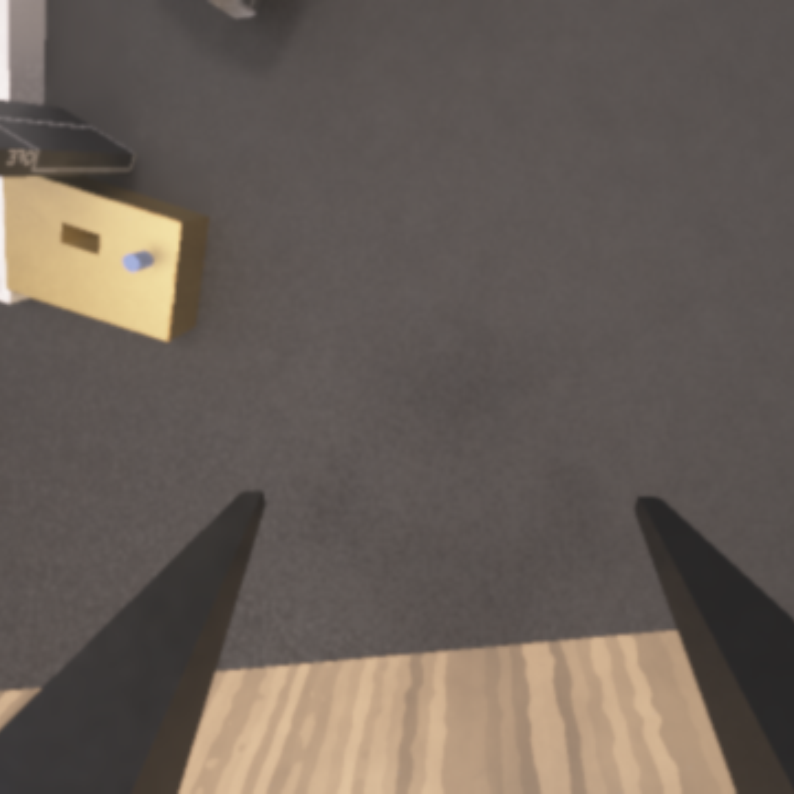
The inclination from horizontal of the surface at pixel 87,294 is 0 deg.
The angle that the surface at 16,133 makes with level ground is 90 deg.
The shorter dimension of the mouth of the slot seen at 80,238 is 0.3 inches.
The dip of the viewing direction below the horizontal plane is 65 deg.
